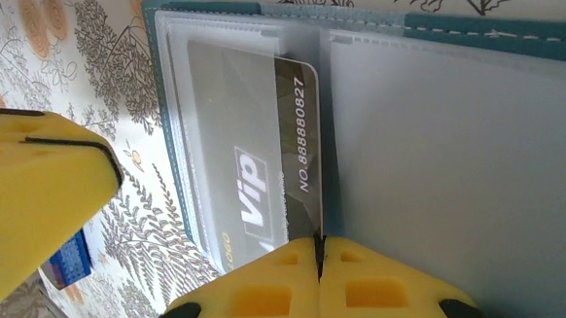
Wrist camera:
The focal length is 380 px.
Operator: Which way, left or right, should the dark card @ (255, 171) be dragged across the image to reach the open teal holder @ (506, 33)?
Robot: Right
Operator: With the camera as the reference point, is the dark card @ (255, 171) closer or farther than the open teal holder @ (506, 33)?
Robot: Farther
Operator: Which way, up or down in the image, would the open teal holder @ (506, 33) have to slide to end up at the dark card @ (255, 171)?
Robot: Down
